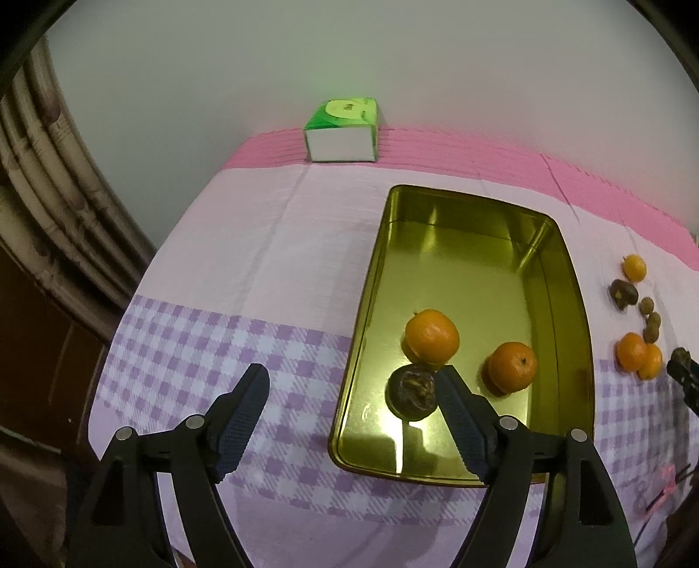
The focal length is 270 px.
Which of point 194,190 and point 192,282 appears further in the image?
point 194,190

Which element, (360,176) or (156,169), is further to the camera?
(156,169)

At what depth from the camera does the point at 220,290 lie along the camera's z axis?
0.244 m

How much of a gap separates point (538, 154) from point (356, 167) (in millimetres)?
353

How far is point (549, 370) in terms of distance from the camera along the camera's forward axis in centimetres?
17.7

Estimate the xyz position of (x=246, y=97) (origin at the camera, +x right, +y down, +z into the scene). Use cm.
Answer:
(-19.7, -37.5, 37.7)

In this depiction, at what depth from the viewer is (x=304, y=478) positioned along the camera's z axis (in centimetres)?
15.4

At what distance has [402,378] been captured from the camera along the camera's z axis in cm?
16.7

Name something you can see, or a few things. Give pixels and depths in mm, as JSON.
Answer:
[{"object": "gold tin", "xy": [568, 280], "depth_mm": 177}, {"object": "dark fruit", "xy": [412, 392], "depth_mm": 162}]

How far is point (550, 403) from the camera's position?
16.2cm

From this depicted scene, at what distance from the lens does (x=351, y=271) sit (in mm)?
243

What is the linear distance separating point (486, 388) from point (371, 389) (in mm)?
89

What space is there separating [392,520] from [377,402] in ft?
0.296

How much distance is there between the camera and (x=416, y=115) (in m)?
0.377

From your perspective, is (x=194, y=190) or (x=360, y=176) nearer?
(x=360, y=176)

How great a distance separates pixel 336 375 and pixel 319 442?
51 mm

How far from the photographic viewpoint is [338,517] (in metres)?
0.138

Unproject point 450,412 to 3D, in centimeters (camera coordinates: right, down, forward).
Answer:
(3.9, 4.5, 9.3)
